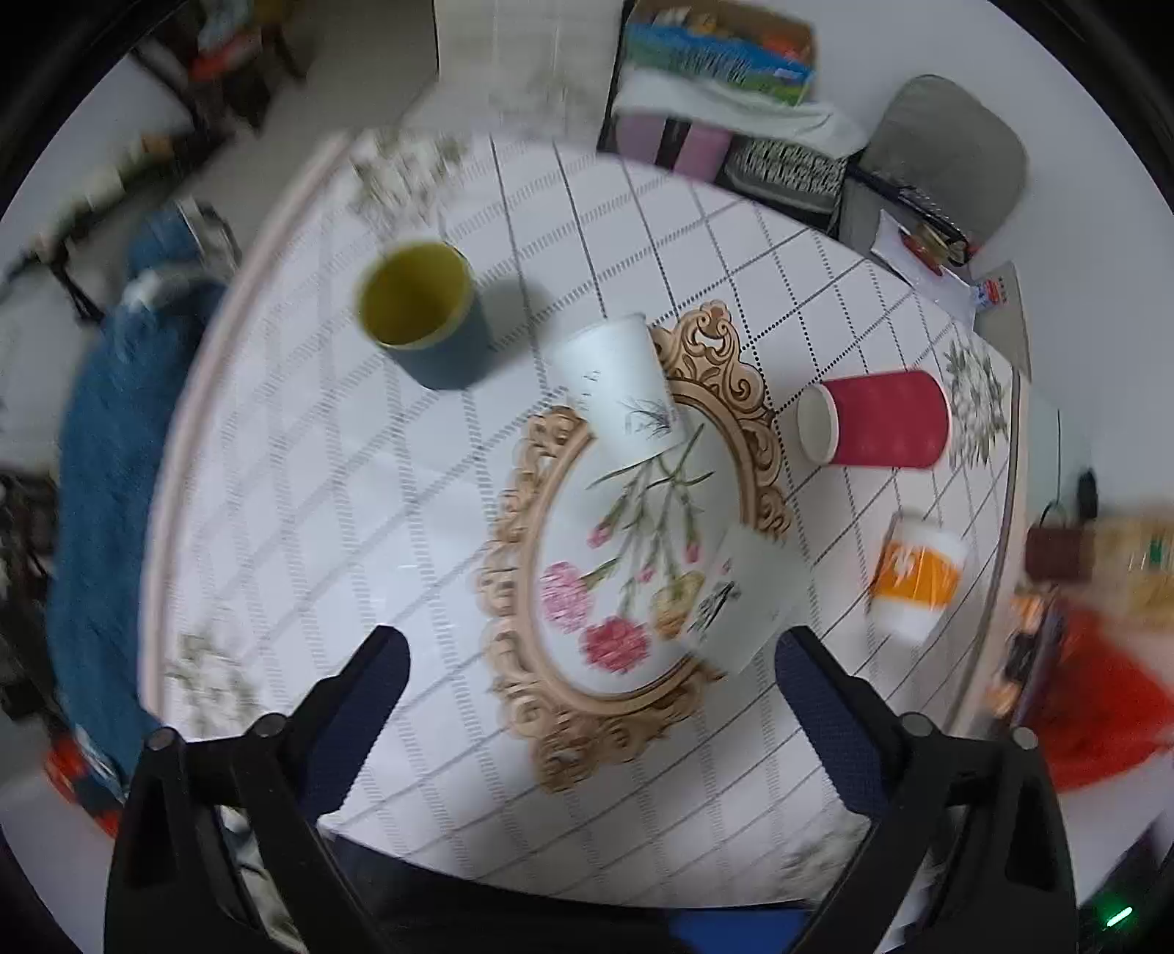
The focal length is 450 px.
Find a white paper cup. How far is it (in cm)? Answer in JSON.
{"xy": [609, 369], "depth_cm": 32.3}
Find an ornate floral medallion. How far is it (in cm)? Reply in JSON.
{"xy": [588, 581], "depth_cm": 36.6}
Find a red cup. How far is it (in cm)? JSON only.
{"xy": [853, 405], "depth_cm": 31.1}
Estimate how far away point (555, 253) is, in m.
0.380
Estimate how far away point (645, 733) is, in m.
0.363
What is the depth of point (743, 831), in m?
0.362
